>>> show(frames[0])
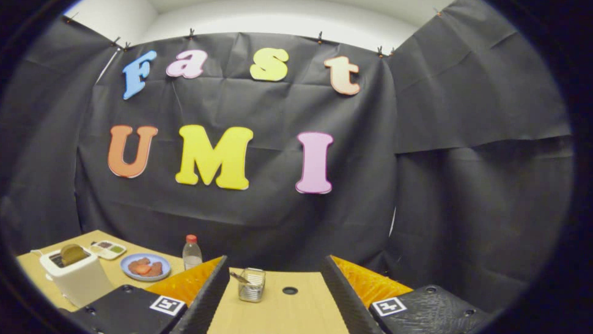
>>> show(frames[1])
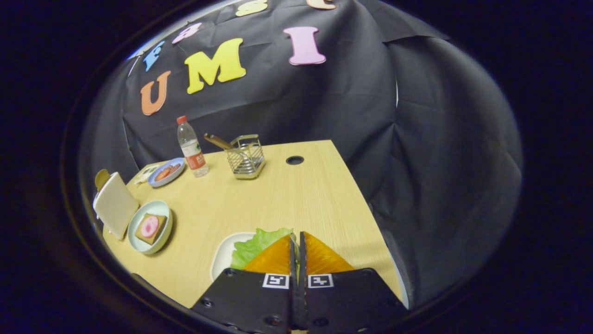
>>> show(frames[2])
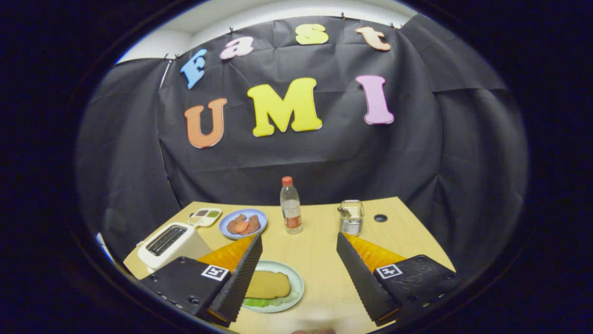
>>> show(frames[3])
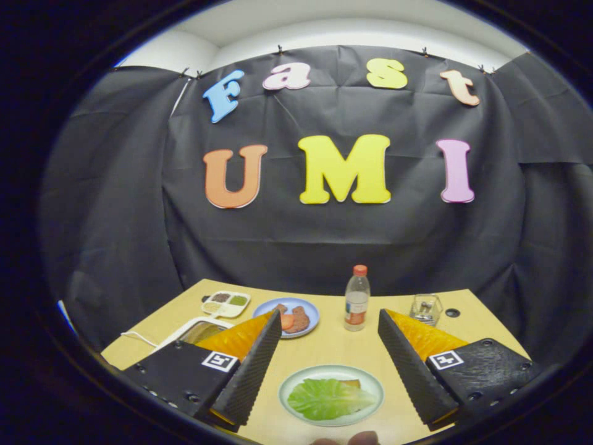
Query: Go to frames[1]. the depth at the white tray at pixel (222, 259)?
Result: 17.0 centimeters
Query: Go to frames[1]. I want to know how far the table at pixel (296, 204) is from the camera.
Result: 29.4 centimeters
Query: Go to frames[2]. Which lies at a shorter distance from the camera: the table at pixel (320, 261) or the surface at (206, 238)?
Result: the table at pixel (320, 261)
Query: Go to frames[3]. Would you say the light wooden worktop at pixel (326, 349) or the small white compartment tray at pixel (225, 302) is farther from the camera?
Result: the small white compartment tray
